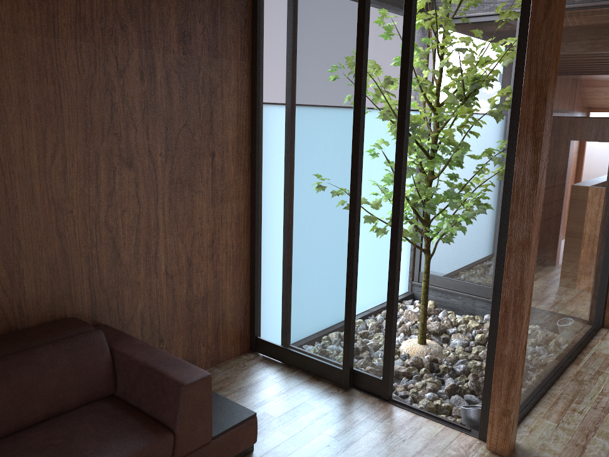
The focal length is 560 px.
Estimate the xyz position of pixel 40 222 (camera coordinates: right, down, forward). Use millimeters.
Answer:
(-1123, -24, 2386)

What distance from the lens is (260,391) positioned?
3.02 m

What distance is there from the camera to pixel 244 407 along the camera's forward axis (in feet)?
8.17

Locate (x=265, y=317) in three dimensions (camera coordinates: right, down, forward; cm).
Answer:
(-24, 55, 341)

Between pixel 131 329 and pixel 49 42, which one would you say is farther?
pixel 131 329

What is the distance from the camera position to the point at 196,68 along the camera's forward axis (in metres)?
2.88

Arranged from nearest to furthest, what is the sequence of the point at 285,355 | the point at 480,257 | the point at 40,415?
the point at 40,415, the point at 285,355, the point at 480,257

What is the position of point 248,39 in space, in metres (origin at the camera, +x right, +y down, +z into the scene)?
(-0.31, -1.06, 3.12)

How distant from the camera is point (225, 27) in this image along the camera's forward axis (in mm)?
2986

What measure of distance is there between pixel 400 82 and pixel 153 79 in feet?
3.89

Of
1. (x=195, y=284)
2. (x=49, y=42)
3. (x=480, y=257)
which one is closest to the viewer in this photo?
(x=49, y=42)

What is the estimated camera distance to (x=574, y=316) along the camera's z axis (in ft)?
11.3

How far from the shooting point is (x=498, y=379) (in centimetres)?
244

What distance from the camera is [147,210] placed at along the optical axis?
2.79m

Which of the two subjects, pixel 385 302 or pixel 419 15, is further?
pixel 419 15

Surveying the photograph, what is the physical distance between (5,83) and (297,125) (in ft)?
4.62

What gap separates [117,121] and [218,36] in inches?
29.9

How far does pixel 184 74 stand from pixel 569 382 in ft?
9.00

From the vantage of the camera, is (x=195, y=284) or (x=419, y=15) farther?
(x=419, y=15)

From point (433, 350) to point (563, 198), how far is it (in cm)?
149

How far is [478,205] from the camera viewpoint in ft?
10.4

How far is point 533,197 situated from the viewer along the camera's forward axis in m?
2.24

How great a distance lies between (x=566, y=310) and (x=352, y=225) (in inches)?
56.6
